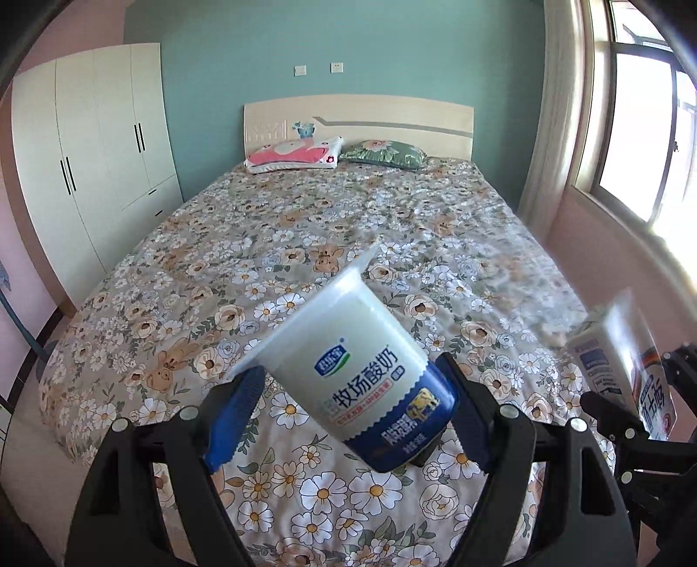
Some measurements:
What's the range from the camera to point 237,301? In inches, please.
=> Around 25.7 in.
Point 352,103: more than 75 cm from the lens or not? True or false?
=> True.
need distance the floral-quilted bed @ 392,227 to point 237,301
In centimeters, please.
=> Around 60.5 cm.
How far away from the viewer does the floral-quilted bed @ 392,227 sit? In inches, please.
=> Around 37.9 in.
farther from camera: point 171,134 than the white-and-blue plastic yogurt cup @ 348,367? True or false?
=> True.
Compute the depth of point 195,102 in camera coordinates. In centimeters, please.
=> Around 160.7 cm.
